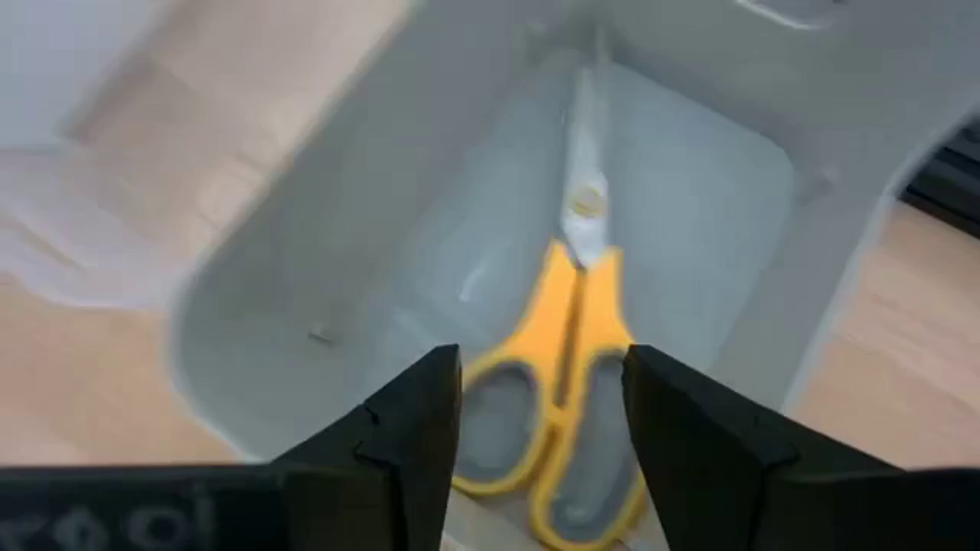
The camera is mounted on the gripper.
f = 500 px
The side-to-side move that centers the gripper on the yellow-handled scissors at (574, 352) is 0.6 in to the right.
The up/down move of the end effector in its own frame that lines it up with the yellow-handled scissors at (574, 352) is 0.9 in down.
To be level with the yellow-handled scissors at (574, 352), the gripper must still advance 1.7 in.
